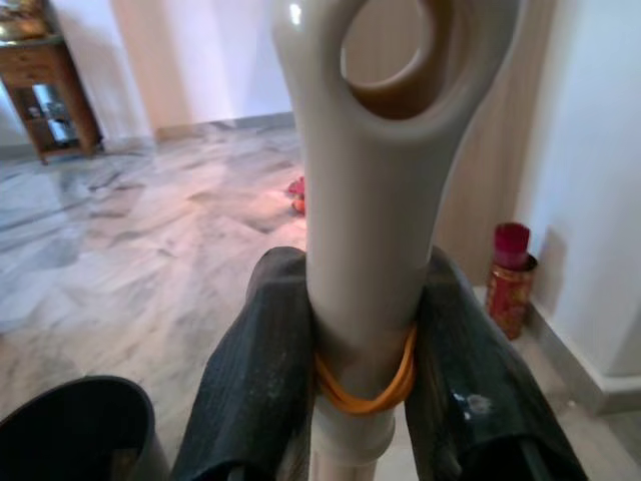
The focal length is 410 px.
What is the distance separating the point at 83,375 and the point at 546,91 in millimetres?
1380

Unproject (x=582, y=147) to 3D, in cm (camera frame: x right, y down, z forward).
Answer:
(53.6, -18.9, 85.4)

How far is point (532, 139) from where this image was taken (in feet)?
3.337

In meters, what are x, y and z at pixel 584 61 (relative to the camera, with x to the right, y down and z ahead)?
(0.528, -0.360, 0.836)

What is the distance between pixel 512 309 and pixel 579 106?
1.591 ft

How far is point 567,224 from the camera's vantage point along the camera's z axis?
91.9 cm

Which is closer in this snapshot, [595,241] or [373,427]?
[373,427]

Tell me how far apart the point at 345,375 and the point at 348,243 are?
2.8 centimetres

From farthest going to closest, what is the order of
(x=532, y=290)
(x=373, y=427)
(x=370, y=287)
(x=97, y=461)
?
(x=532, y=290), (x=97, y=461), (x=373, y=427), (x=370, y=287)

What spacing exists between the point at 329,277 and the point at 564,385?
43.65 inches

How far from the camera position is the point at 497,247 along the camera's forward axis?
38.51 inches

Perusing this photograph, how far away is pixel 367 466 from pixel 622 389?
0.992m

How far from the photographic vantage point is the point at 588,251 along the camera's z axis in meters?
0.863

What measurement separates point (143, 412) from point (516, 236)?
878mm

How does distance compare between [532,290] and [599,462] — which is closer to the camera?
[599,462]

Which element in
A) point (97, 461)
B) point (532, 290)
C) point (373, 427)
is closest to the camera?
point (373, 427)

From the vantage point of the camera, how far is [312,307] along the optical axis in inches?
2.80

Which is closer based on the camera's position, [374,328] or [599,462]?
[374,328]

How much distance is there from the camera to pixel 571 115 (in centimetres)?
88.0

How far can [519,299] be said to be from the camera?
100.3 cm

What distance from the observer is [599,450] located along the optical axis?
0.843m

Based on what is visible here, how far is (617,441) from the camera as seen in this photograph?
85.5 centimetres

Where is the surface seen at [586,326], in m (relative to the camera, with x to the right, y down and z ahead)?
(0.569, 0.191, 0.892)
